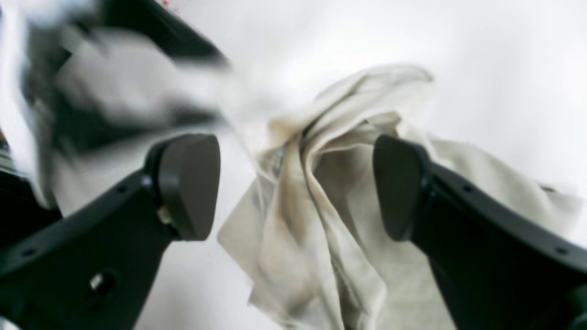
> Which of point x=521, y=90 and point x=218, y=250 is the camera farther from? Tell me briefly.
Farther: point x=218, y=250
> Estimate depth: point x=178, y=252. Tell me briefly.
The camera is 10.2 inches from point x=178, y=252.
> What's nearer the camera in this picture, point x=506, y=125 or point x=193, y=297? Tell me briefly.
point x=506, y=125
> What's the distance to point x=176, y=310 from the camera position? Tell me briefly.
9.5 inches.
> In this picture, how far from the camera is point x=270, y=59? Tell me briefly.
The camera is 11.0 inches from point x=270, y=59.
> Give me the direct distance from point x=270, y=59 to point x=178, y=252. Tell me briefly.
It's about 9.0 inches.
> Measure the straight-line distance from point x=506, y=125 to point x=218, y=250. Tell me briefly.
Looks like 10.3 inches.
